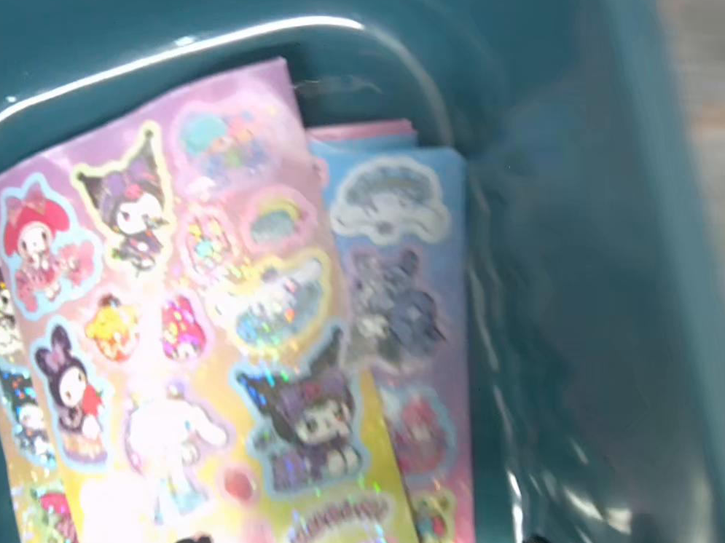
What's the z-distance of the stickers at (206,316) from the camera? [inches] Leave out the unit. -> 4.6
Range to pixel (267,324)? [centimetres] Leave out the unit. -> 11.5
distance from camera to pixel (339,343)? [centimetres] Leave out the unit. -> 11.5
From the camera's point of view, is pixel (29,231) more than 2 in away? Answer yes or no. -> yes
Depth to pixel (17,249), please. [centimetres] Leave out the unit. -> 12.2
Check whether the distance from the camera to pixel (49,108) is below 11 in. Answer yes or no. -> yes
